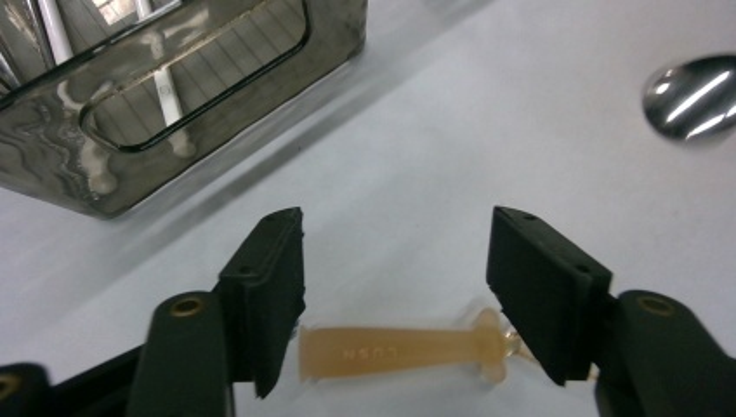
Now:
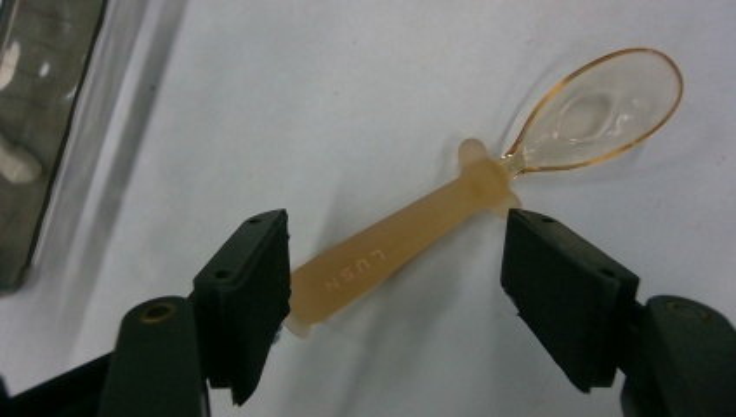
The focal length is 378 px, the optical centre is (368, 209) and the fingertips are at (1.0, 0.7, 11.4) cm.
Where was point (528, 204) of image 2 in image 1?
[508, 379]
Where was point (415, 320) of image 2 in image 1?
out of view
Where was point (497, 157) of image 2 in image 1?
[503, 333]
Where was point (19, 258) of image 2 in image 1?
[129, 199]
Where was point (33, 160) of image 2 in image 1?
[194, 146]
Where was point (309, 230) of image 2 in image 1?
[345, 303]
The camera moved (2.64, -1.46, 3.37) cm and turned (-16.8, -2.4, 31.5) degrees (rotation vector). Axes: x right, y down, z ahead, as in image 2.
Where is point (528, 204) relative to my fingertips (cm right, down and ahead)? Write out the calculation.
In image 1: (508, 379)
Lens distortion: small
Corrected for the turn = (508, 379) rotated by (16.8, 2.4, -31.5) degrees = (555, 169)
Parallax in y = 169 - 204 = -35 px
Pixels from centre = 169 - 209 = -40 px
Depth = (focal length * move down - pixels from centre * move ahead) / parallax = (378 * (-1.46) - (-40) * 3.37) / (-35) = (-551.88 - (-134.8)) / (-35) = -417.08 / (-35) = 11.9 cm
Right of the camera = (x - centre x) * depth / focal length = (528 - 368) * 11.9 / 378 = 5.0 cm
Down from the camera = (y - centre y) * depth / focal length = (204 - 209) * 11.9 / 378 = -0.2 cm
Offset = (right, down, depth) - fingertips = (5.0, -0.2, 11.9) - (1.0, 0.7, 11.4) = (4.0, -0.9, 0.5) cm
Between the fingers? maybe
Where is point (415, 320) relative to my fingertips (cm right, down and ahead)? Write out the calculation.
In image 1: out of view, so can't triangulate
Depth ≈ 12.5 cm
Right of the camera = (x - centre x) * depth / focal length = (415 - 368) * 12.5 / 378 = 1.6 cm
Down from the camera = (y - centre y) * depth / focal length = (320 - 209) * 12.5 / 378 = 3.7 cm
Offset = (right, down, depth) - fingertips = (1.6, 3.7, 12.5) - (1.0, 0.7, 11.4) = (0.6, 3.0, 1.1) cm
Between the fingers? no
